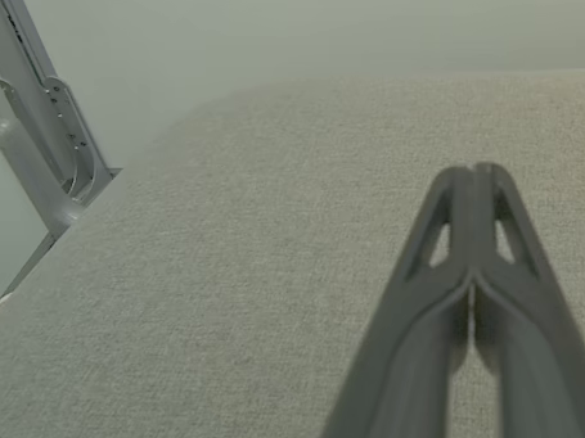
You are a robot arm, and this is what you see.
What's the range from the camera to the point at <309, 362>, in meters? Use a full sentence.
Seen from the camera, the point at <309, 362> lies at a depth of 0.303 m.
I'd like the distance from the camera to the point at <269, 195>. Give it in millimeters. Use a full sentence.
In camera coordinates, the point at <269, 195> has a depth of 415 mm.
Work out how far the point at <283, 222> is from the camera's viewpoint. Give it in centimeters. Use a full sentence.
From the lens, the point at <283, 222> is about 38.8 cm away.
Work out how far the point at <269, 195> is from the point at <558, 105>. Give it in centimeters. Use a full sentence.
The actual distance between the point at <269, 195> and the point at <558, 105> is close to 21.0 cm.
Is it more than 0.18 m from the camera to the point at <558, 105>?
yes
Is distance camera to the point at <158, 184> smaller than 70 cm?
yes
